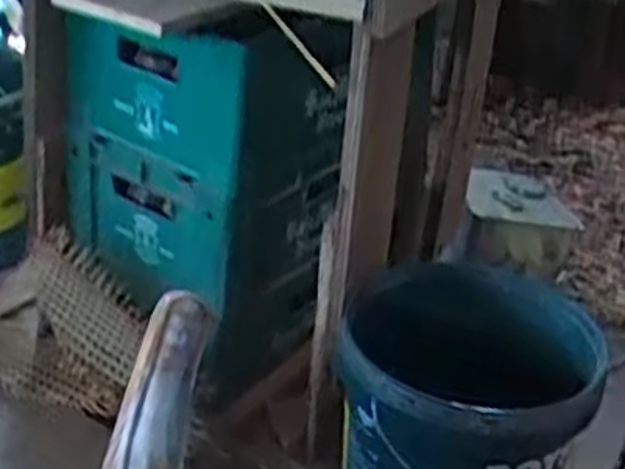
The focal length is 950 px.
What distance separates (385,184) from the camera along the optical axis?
127.5 centimetres

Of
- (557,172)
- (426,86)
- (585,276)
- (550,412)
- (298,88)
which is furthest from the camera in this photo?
(557,172)

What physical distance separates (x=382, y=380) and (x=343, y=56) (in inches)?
14.10

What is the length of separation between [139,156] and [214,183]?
0.121 meters

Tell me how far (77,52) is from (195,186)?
9.24 inches

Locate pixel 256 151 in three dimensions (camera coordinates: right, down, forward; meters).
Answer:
(-0.073, -0.107, 1.237)

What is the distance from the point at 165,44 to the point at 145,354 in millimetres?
580

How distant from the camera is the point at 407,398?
40.49 inches

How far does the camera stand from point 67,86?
1285 mm

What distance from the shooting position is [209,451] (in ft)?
4.299

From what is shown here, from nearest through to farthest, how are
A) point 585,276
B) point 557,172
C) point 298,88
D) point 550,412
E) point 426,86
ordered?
point 550,412
point 298,88
point 426,86
point 585,276
point 557,172

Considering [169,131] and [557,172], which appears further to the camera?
[557,172]

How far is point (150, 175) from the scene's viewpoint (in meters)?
1.285

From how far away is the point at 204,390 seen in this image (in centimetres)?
132.9

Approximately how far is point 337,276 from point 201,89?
28.9 centimetres

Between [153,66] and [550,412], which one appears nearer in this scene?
[550,412]

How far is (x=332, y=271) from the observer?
114.2 cm

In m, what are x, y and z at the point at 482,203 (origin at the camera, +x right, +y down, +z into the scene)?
(0.310, -0.057, 1.752)

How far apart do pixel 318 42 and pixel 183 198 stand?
0.333m

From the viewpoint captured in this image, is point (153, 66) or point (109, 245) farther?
point (109, 245)

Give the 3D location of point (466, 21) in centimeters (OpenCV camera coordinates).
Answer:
(24.5, -33.9, 153.1)

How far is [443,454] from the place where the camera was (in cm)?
101.8

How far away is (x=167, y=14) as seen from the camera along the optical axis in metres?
1.160
